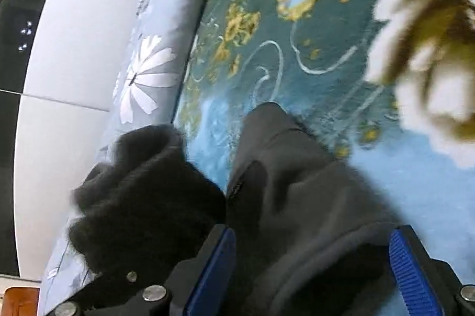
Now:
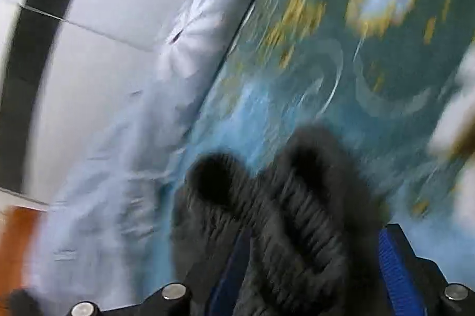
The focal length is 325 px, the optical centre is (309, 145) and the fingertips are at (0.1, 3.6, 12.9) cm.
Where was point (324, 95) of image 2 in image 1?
[272, 82]
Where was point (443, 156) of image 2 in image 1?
[378, 88]
